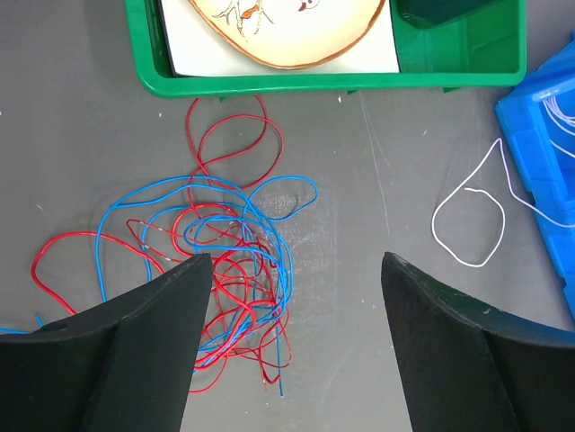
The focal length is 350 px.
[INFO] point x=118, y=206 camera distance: 10.8 inches
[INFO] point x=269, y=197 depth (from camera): 12.8 inches
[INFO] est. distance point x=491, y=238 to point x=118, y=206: 17.0 inches
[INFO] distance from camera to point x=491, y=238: 17.7 inches
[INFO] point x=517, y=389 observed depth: 2.3 inches
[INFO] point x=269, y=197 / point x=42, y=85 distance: 7.5 inches
